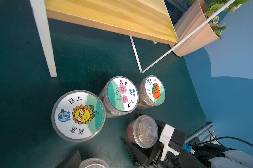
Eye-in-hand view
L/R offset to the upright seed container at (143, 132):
1.4 inches right
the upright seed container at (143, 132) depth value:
10.2 inches
